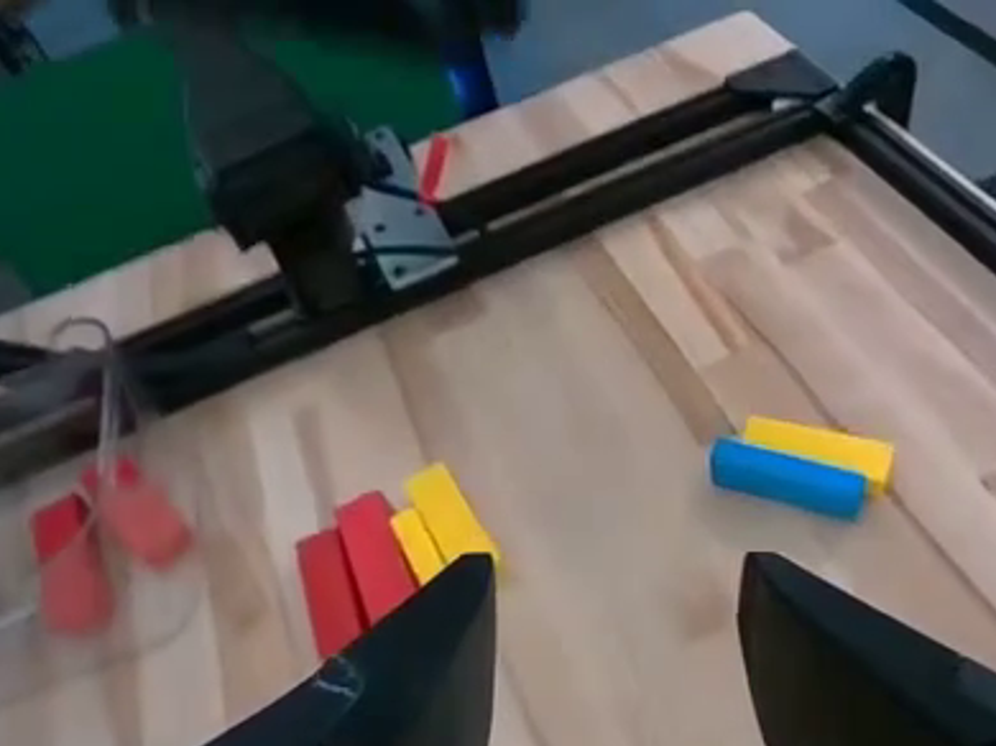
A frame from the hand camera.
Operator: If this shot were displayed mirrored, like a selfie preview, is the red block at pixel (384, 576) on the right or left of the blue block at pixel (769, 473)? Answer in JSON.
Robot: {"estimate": "right"}
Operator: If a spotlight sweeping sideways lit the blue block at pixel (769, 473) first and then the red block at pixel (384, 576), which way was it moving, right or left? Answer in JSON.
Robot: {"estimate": "left"}
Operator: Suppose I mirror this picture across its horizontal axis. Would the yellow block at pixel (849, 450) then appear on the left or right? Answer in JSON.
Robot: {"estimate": "right"}
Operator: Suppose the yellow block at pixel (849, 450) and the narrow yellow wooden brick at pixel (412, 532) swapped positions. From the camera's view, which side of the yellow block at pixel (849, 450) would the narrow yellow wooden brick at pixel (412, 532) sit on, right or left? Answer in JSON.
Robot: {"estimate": "right"}
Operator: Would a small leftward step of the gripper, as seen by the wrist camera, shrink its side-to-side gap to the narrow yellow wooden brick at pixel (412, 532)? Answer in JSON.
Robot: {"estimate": "yes"}
